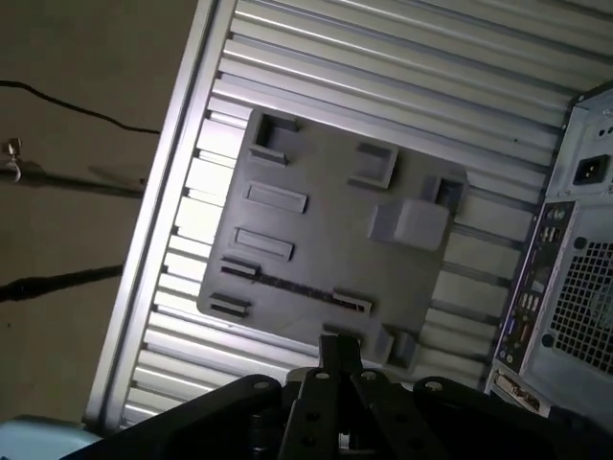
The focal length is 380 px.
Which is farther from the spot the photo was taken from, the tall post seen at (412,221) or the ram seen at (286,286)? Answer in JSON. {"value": "ram"}
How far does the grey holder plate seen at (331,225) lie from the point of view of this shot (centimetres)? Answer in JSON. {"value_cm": 36.3}
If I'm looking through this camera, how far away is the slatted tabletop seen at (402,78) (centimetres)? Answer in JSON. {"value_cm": 36.7}
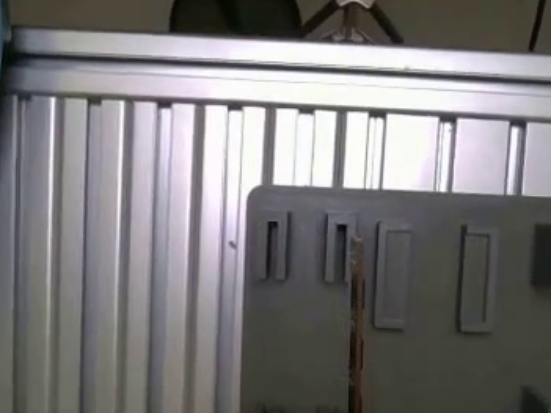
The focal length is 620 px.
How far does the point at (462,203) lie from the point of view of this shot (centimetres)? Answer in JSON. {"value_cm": 33.9}
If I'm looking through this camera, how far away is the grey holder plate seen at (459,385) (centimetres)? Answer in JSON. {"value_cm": 33.8}
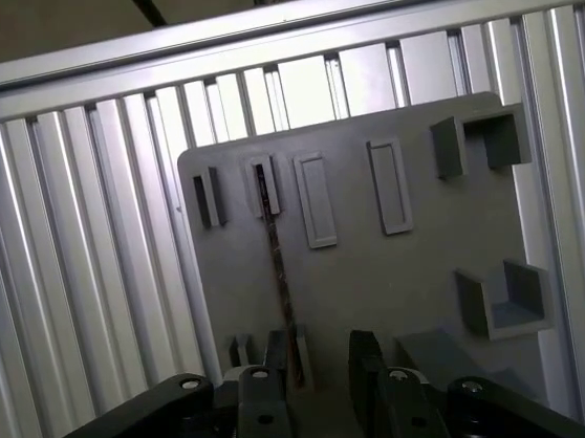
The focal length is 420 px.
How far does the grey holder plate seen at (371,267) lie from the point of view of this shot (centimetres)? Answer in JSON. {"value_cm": 26.4}
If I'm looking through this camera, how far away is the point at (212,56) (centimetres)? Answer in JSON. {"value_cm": 26.2}
